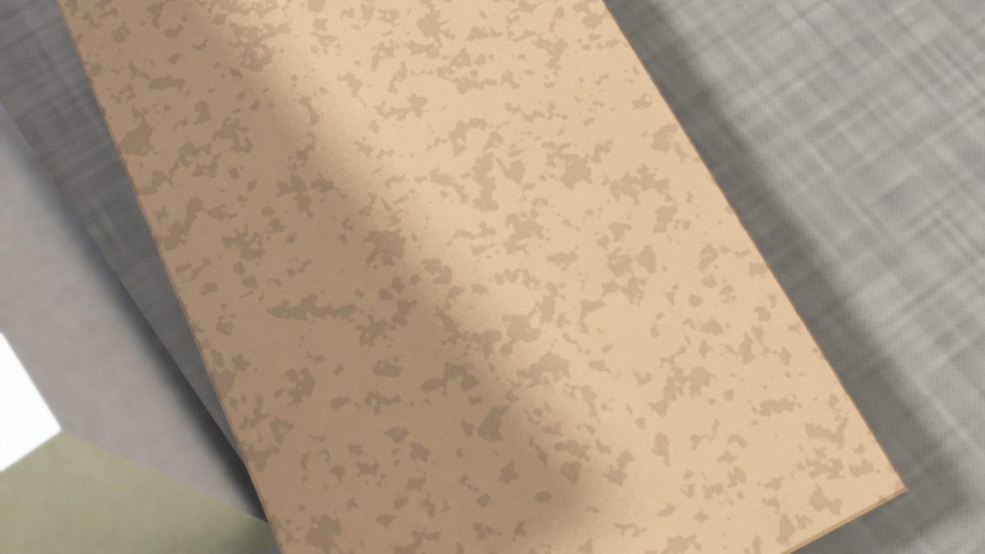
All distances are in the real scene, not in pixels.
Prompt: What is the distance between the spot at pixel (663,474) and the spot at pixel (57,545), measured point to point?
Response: 10 centimetres

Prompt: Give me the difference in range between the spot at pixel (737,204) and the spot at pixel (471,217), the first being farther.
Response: Around 4 centimetres deeper.

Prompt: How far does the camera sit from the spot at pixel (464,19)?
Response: Maybe 22 centimetres.

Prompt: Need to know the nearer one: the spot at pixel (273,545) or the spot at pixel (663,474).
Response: It looks like the spot at pixel (663,474) is nearer.

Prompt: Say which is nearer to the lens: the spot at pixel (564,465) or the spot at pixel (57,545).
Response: The spot at pixel (57,545) is nearer the lens.

